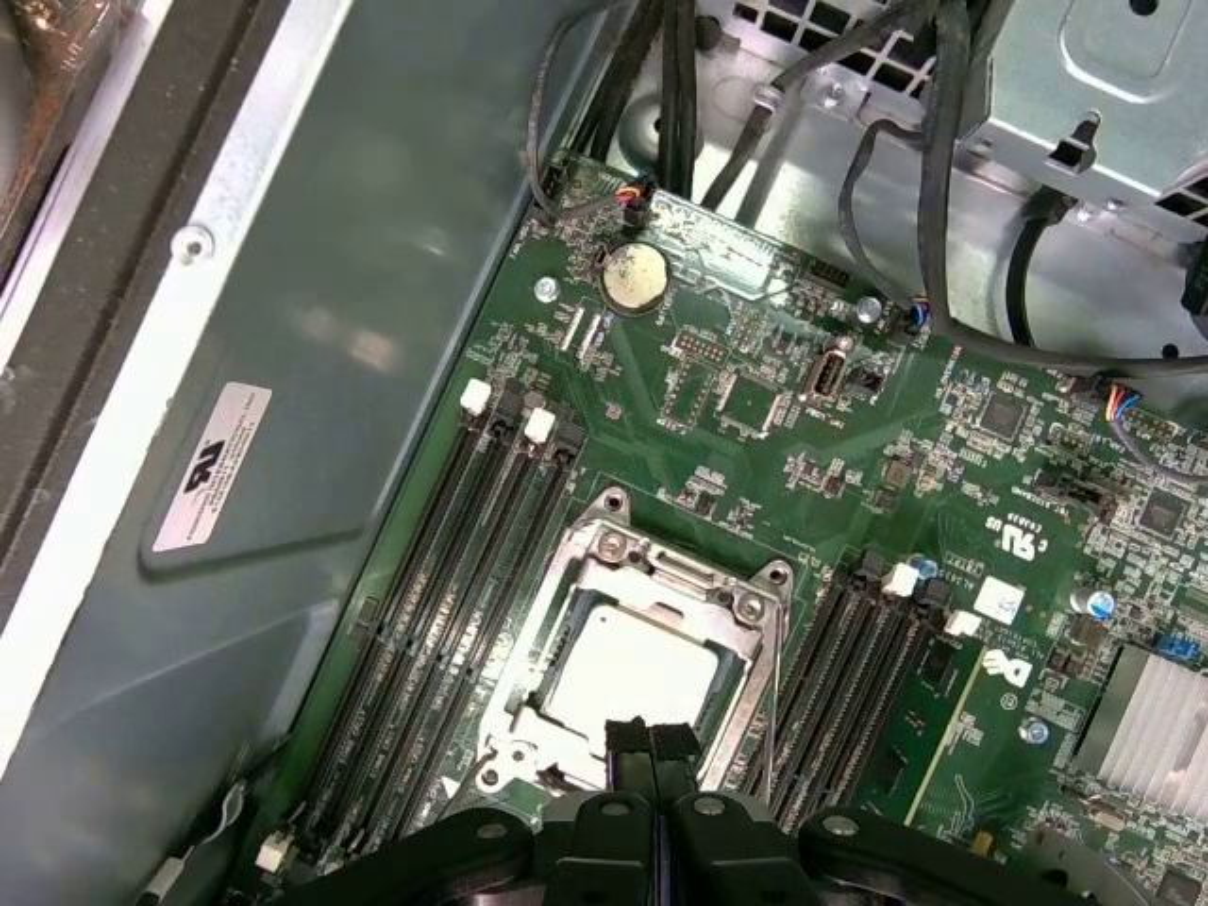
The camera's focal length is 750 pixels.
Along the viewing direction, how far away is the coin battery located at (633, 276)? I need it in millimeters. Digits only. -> 229
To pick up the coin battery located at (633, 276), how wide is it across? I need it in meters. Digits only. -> 0.021
